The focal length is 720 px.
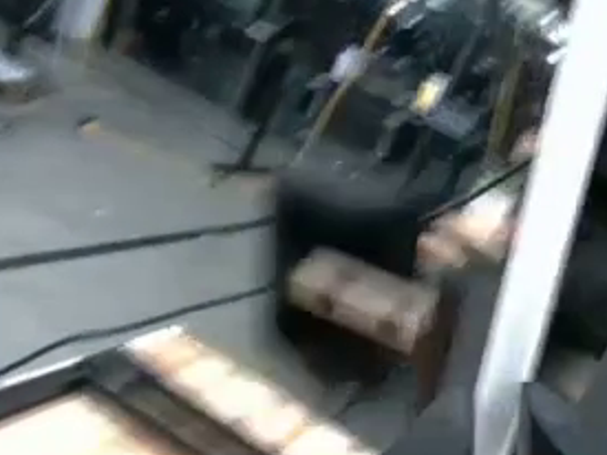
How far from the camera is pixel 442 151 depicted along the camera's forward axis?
4.514 meters

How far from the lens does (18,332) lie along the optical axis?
2.447m

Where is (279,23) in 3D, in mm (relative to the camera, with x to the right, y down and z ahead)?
(-138, -1391, 5132)

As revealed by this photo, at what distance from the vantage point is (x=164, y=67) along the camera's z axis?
5.745 m

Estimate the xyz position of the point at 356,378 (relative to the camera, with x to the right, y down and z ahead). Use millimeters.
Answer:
(16, 45, 210)

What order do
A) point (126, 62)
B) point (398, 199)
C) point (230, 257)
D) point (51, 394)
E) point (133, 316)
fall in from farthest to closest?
point (126, 62) > point (230, 257) > point (133, 316) > point (51, 394) > point (398, 199)

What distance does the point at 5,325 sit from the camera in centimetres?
246.2

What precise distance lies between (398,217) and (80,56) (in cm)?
599.9

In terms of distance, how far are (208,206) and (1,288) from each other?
184.1 cm

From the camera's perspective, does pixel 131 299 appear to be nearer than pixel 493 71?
Yes

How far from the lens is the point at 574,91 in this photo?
9.4 centimetres

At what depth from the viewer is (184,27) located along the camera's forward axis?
5.594m

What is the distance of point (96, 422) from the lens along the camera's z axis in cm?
70.1

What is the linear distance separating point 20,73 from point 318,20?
184.6 cm

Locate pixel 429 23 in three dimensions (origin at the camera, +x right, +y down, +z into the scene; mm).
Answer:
(802, -1276, 4530)

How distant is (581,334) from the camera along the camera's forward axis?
0.538 ft

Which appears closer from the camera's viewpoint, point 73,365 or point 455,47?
point 73,365

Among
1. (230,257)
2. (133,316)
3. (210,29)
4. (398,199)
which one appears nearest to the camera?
(398,199)

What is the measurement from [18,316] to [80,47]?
12.053 ft

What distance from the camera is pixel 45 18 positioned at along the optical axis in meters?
5.256

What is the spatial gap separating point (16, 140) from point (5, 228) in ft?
3.843

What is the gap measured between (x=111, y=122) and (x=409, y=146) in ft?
6.630

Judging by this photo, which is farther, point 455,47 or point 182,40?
point 182,40
